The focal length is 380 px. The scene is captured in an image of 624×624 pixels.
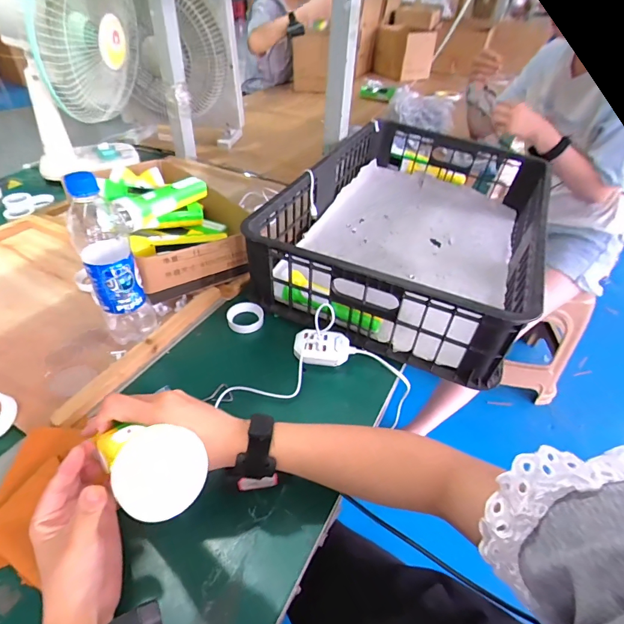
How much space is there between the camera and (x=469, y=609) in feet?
1.420

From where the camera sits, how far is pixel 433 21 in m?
2.072

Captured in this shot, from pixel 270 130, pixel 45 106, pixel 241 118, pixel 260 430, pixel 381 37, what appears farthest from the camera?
pixel 381 37

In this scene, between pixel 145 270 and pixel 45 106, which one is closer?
pixel 145 270

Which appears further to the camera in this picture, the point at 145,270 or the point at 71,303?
the point at 71,303

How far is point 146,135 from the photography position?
122.9 centimetres

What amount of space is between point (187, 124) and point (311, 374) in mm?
828

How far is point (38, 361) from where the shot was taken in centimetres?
50.8

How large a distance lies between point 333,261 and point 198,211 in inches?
13.15

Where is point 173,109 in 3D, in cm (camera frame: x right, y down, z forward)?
(-35.4, -51.8, 96.3)

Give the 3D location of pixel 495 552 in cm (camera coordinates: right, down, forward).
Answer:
(13.0, 17.1, 26.7)

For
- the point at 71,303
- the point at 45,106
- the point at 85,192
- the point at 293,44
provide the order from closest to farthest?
the point at 85,192 → the point at 71,303 → the point at 45,106 → the point at 293,44

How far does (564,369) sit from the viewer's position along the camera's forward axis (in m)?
1.714

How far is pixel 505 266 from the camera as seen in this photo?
0.751m

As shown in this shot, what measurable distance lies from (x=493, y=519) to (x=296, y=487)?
19.8 cm

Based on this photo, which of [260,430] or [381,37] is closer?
[260,430]

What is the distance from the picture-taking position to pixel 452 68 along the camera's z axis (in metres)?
2.166

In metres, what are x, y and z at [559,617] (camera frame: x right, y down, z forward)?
(0.162, 0.200, 0.247)

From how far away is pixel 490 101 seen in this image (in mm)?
1089

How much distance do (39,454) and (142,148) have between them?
101.4 centimetres

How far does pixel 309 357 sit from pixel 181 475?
285 mm

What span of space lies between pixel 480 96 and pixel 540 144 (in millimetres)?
240

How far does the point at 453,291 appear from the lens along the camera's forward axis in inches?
27.73
